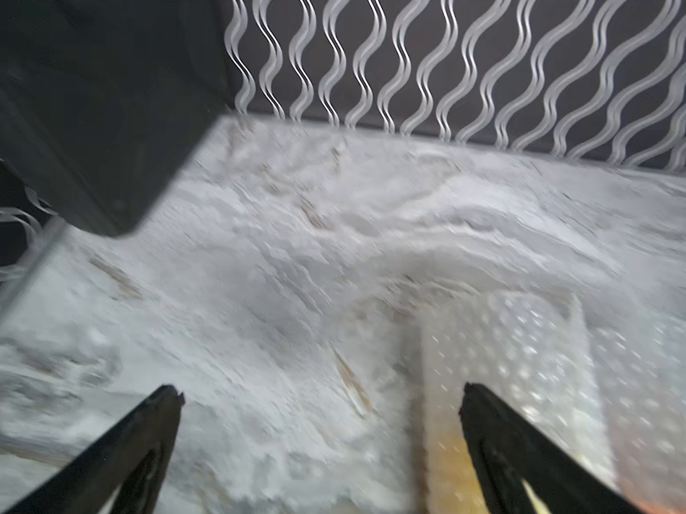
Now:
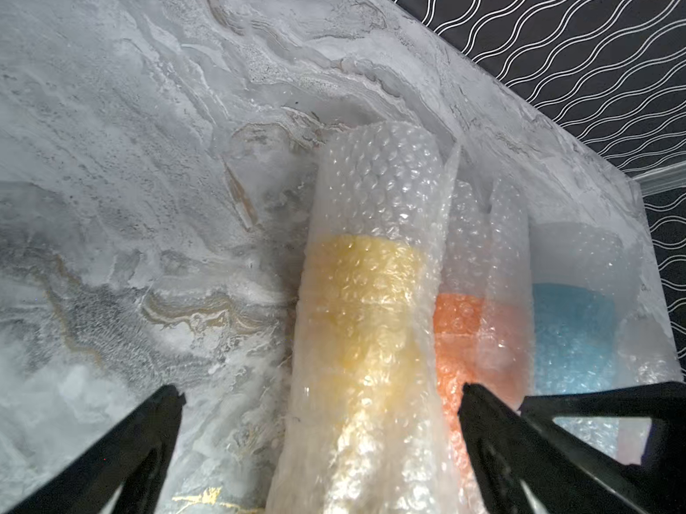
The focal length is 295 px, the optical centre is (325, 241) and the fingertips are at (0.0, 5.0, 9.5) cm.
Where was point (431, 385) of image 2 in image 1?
out of view
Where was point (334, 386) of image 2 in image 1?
out of view
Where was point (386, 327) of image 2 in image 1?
out of view
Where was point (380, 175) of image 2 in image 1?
[489, 358]
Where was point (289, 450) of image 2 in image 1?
out of view
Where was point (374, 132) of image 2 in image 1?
[470, 307]
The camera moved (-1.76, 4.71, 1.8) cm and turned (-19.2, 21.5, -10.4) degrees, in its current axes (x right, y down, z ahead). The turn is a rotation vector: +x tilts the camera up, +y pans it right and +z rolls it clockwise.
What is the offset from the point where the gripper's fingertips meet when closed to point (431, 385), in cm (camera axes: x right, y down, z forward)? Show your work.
Match in image 1: out of view, so can't triangulate
Estimated depth ~ 16.9 cm
Right of the camera ~ 6.1 cm
Down from the camera ~ 7.7 cm
From the fingertips = (right, down, depth) - fingertips = (6.1, 7.7, 16.9) - (0.0, 5.0, 9.5) = (6.1, 2.7, 7.4) cm
If I closed now, would that point be between the fingertips? no
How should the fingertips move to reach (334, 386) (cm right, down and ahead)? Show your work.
Match in image 1: out of view, so can't triangulate
Estimated depth ~ 15.8 cm
Right of the camera ~ 0.5 cm
Down from the camera ~ 7.3 cm
From the fingertips = (right, down, depth) - fingertips = (0.5, 7.3, 15.8) - (0.0, 5.0, 9.5) = (0.5, 2.3, 6.3) cm
If I closed now, would that point be between the fingertips? no
